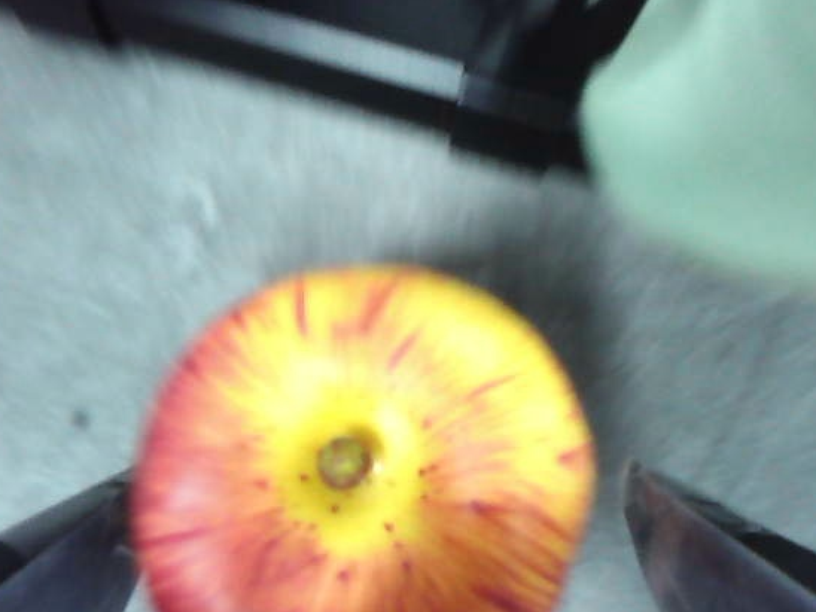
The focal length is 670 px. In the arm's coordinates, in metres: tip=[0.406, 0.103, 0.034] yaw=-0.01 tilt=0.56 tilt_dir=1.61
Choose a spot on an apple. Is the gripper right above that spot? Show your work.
Apple: at (362, 472)
Going straight down, the gripper lands at: (395, 478)
Offset right in the image: about -0.003 m
Offset up in the image: about 0.002 m
Image right, in the arm's axes = (cos(yaw), sin(yaw)) = (cos(-0.01), sin(-0.01)) = (1.000, -0.010)
Image up, in the arm's axes = (-sin(yaw), cos(yaw)) = (0.010, 1.000)
Move = offset right * image right + offset up * image up = -0.003 * (1.000, -0.010) + 0.002 * (0.010, 1.000) = (-0.003, 0.002) m
Target = tip + move = (0.406, 0.103) + (-0.003, 0.002) = (0.403, 0.105) m
Length of the move = sqrt((-0.003)^2 + 0.002^2) = 0.004 m
Lined up (within 0.02 m)? 0.004 < 0.02, so yes
